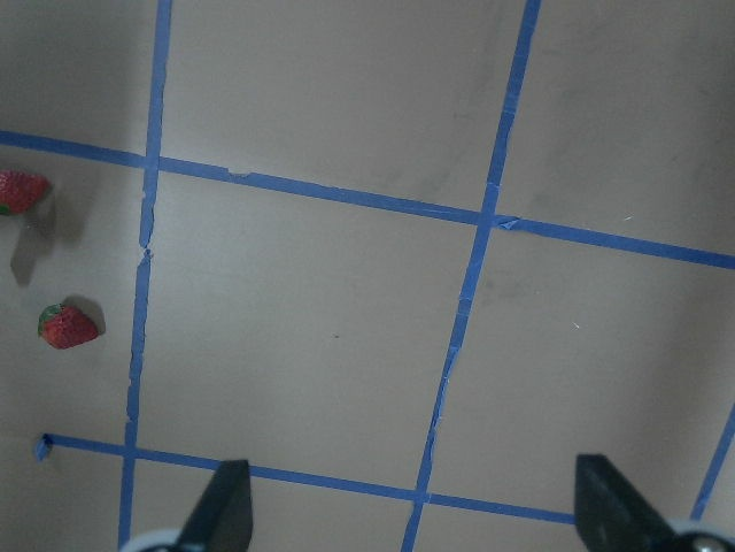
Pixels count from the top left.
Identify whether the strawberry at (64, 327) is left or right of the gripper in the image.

Left

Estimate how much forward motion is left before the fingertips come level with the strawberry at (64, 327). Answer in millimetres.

220 millimetres

